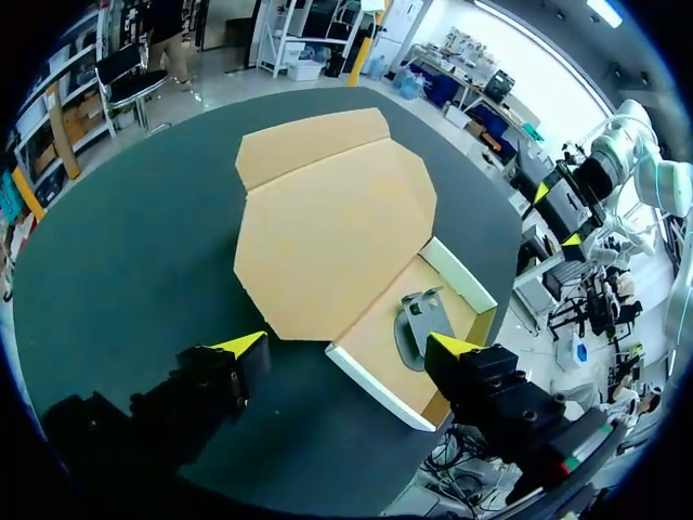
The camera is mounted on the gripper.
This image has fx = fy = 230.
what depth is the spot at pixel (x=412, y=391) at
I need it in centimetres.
21.8 centimetres
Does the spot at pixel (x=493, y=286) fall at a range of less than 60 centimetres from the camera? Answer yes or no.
yes
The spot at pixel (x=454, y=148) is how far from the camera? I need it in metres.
0.578 metres
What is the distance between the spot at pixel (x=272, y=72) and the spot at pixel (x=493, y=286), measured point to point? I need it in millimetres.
3335 millimetres
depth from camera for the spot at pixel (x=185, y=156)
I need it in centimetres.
27.9 centimetres
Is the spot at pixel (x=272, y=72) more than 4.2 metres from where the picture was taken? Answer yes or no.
no
